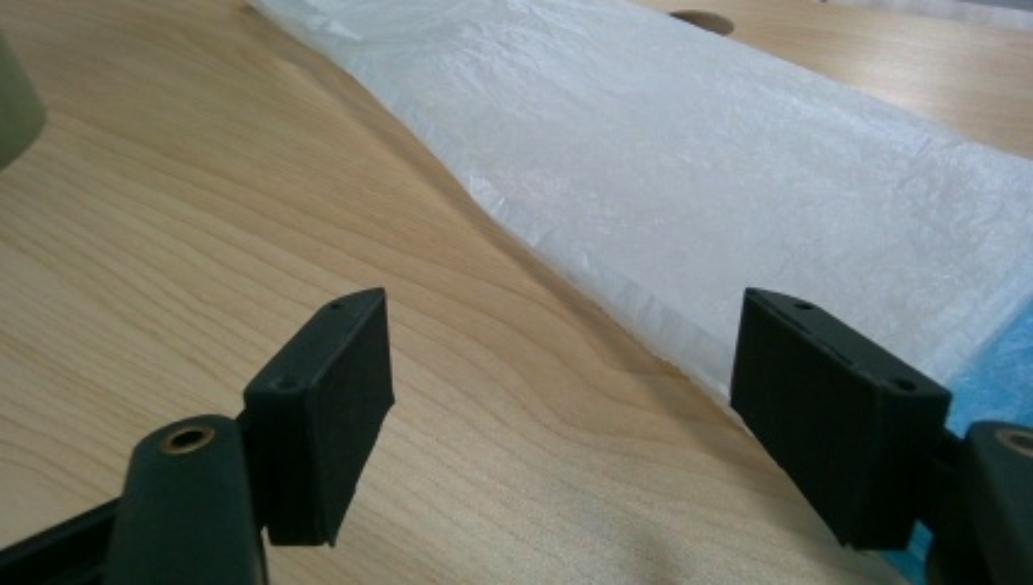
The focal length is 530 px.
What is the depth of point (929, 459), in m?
0.07
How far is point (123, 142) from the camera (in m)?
0.27
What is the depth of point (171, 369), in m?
0.17
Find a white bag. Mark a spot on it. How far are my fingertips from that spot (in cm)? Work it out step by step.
Where the fingertips would meet: pixel (557, 322), depth ~ 11.2 cm
White bag: pixel (732, 157), depth ~ 24.7 cm
Ahead = object depth - fingertip depth = 24.7 - 11.2 = 13.5 cm
Right of the fingertips ~ 9.3 cm
Down from the fingertips ~ -6.9 cm
Distance = sqrt(ahead**2 + right**2 + down**2) = sqrt(13.5**2 + 9.3**2 + (-6.9)**2) = 17.8 cm
